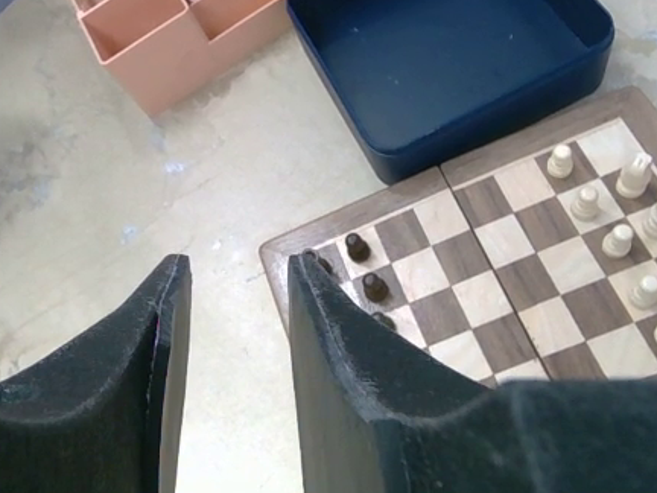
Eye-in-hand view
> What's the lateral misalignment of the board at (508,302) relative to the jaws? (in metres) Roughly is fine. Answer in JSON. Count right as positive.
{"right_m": 0.17}
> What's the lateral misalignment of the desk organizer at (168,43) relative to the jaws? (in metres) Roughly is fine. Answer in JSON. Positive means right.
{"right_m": -0.06}
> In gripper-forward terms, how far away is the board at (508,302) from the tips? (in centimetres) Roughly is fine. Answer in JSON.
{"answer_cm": 13}
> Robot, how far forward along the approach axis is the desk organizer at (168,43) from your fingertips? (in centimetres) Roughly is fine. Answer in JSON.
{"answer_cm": 36}
